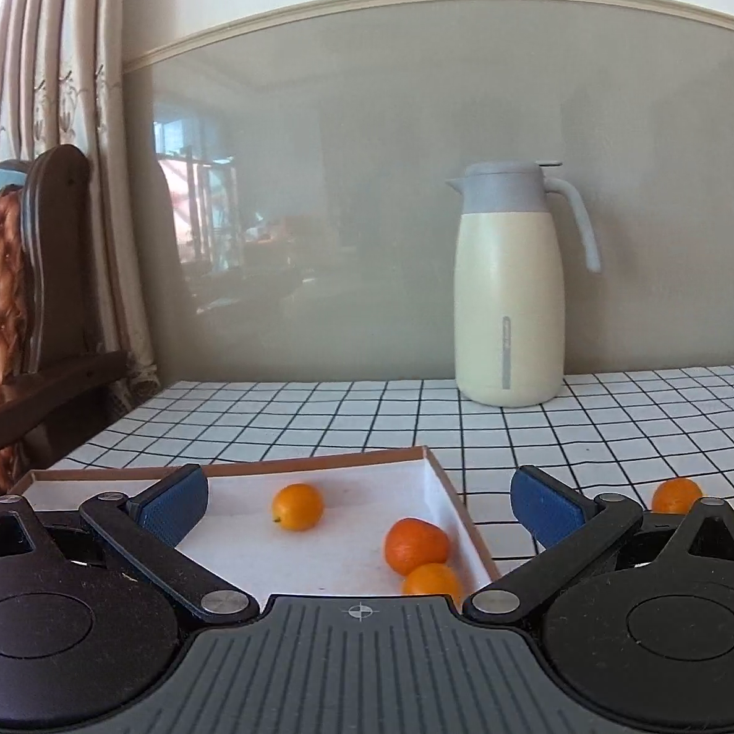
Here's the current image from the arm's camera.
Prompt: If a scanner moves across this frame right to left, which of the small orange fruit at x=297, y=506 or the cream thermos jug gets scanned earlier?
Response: the cream thermos jug

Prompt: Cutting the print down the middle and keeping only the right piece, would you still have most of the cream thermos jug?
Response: yes

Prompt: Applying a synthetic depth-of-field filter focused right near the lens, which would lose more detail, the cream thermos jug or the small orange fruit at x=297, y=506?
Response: the cream thermos jug

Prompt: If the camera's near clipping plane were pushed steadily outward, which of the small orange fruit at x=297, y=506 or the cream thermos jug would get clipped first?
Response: the small orange fruit

